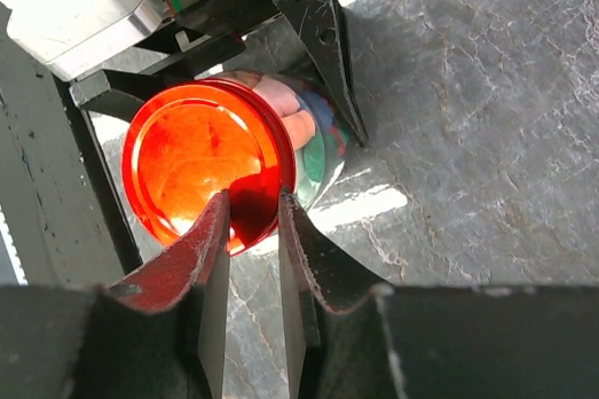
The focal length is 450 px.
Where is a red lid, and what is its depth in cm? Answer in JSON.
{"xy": [207, 137], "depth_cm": 15.5}
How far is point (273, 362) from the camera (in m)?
0.306
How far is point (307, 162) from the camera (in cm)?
19.3
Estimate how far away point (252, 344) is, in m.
0.311
